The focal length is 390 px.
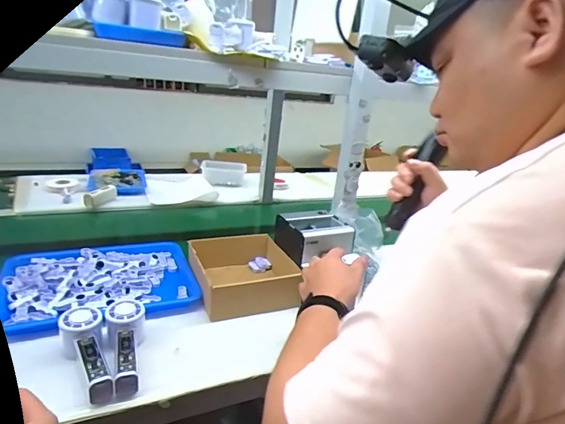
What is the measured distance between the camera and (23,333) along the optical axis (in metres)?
0.620

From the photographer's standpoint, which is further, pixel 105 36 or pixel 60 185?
pixel 60 185

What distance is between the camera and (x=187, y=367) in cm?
62.9

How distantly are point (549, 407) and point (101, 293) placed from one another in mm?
703

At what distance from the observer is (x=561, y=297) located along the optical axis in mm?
233

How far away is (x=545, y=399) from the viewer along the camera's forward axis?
0.776 ft

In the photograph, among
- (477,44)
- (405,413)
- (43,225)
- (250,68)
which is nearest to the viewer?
(405,413)

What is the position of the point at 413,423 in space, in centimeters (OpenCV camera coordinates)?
(8.8, 14.2, 26.3)

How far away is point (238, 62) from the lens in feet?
2.604

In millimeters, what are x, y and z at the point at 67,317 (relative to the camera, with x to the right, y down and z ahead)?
(-321, 158, 583)

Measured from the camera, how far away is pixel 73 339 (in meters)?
0.572

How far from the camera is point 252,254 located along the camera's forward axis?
0.907 meters

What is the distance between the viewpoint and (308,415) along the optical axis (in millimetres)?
308

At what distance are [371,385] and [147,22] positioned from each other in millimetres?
866

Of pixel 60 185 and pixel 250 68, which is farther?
pixel 60 185

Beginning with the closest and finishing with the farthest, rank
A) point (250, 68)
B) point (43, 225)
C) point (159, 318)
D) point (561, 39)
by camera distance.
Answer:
point (561, 39) → point (159, 318) → point (250, 68) → point (43, 225)

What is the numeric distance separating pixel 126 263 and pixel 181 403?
1.218 feet

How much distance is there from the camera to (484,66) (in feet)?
1.243

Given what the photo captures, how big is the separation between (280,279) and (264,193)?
668 millimetres

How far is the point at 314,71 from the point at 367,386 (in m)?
0.718

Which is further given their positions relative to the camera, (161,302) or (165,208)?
(165,208)

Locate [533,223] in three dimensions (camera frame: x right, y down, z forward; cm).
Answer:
(16.6, 0.7, 25.9)

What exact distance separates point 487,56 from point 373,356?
0.985 ft
